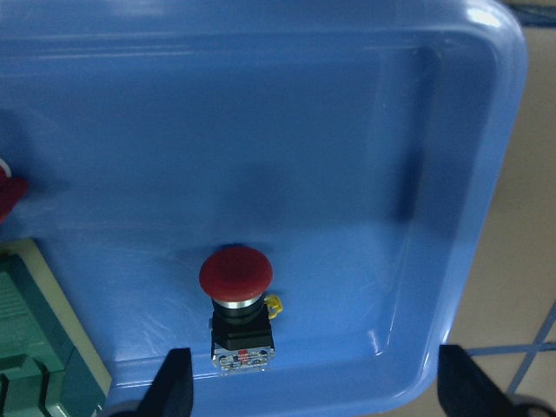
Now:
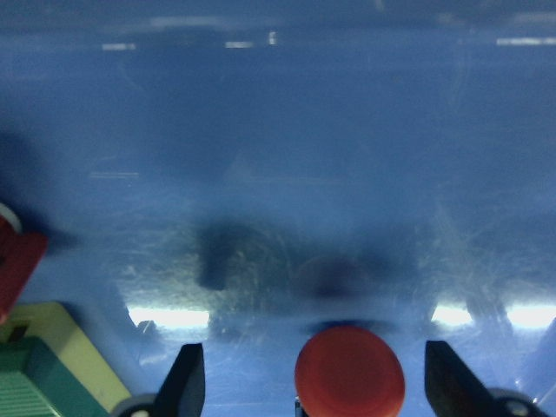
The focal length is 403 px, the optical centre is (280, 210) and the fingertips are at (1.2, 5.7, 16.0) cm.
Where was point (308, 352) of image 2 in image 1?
[208, 262]
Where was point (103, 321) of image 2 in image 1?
[61, 255]
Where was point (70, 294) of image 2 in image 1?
[38, 232]
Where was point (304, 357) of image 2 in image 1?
[205, 265]
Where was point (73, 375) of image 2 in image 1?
[43, 295]
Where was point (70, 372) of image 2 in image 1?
[41, 292]
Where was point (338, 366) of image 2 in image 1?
[227, 264]
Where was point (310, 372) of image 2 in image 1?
[209, 271]
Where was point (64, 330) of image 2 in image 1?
[35, 259]
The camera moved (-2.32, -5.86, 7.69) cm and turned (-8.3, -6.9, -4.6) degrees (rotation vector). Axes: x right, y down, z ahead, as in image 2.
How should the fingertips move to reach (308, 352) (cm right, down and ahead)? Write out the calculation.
In image 1: (208, 262)
Lens distortion: small
Corrected for the turn = (208, 262) rotated by (8.3, 6.9, 4.6) degrees = (256, 199)
Shift in y = 199 - 352 = -153 px
Pixels from centre = 199 - 210 = -11 px
Depth = (focal length · move down - pixels from centre · move ahead) / shift = (403 · (-5.86) - (-11) · 7.69) / (-153) = (-2361.58 - (-84.59)) / (-153) = -2276.99 / (-153) = 14.9 cm
Right of the camera = (x - centre x) · depth / focal length = (308 - 280) · 14.9 / 403 = 1.0 cm
Down from the camera = (y - centre y) · depth / focal length = (352 - 210) · 14.9 / 403 = 5.3 cm
From the fingertips = (right, down, depth) - fingertips = (1.0, 5.3, 14.9) - (1.2, 5.7, 16.0) = (-0.2, -0.4, -1.1) cm
Would closing now pinch that exact spot? yes
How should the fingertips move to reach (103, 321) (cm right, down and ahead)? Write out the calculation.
In image 1: (61, 255)
Lens distortion: small
Corrected for the turn = (61, 255) rotated by (8.3, 6.9, 4.6) degrees = (120, 181)
Shift in y = 181 - 321 = -140 px
Pixels from centre = 181 - 210 = -29 px
Depth = (focal length · move down - pixels from centre · move ahead) / shift = (403 · (-5.86) - (-29) · 7.69) / (-140) = (-2361.58 - (-223.01)) / (-140) = -2138.57 / (-140) = 15.3 cm
Right of the camera = (x - centre x) · depth / focal length = (103 - 280) · 15.3 / 403 = -6.7 cm
Down from the camera = (y - centre y) · depth / focal length = (321 - 210) · 15.3 / 403 = 4.2 cm
From the fingertips = (right, down, depth) - fingertips = (-6.7, 4.2, 15.3) - (1.2, 5.7, 16.0) = (-7.9, -1.5, -0.7) cm
Would closing now pinch that exact spot? no
